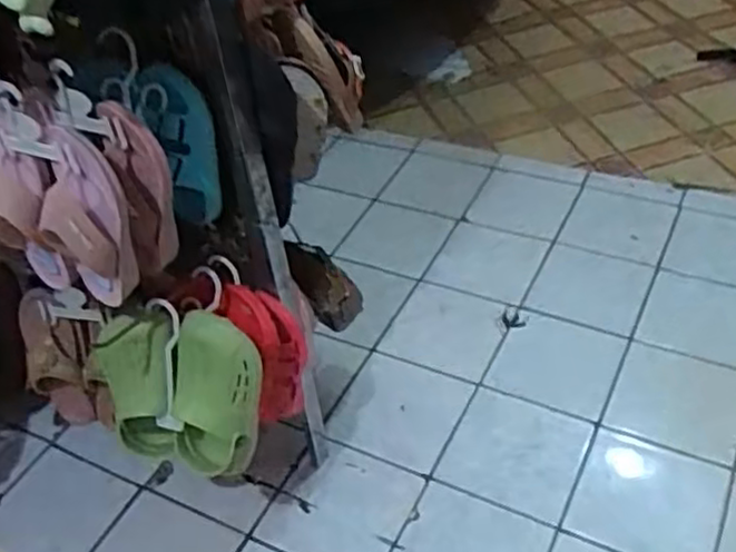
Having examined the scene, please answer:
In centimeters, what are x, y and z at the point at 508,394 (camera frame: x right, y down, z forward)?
(23.1, 19.5, 131.4)

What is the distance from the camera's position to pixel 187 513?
1.158m

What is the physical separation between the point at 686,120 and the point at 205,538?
1.433 m

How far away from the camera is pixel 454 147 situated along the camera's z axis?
178.2cm

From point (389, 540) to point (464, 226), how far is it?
2.288 ft

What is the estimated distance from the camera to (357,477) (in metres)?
1.192

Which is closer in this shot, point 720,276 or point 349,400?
point 349,400

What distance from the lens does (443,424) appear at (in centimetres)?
126.4

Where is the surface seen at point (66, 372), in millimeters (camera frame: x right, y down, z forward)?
(-369, 118, 964)

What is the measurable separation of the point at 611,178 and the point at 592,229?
0.176 m

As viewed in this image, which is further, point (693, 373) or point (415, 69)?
point (415, 69)

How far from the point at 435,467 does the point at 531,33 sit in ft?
5.030

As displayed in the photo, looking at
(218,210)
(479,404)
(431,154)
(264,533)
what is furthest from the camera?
(431,154)

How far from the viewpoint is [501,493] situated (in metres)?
1.163

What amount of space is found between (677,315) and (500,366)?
13.62 inches

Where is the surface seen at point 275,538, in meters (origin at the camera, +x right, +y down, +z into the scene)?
(-0.132, 0.373, 1.128)

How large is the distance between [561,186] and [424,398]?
0.647 metres

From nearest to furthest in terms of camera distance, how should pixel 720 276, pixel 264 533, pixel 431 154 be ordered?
pixel 264 533 < pixel 720 276 < pixel 431 154

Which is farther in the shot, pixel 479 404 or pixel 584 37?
pixel 584 37

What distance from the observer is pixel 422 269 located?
1.515 meters

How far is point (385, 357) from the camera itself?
4.488ft

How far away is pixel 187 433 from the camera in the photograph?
36.22 inches

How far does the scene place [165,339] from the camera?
867 mm
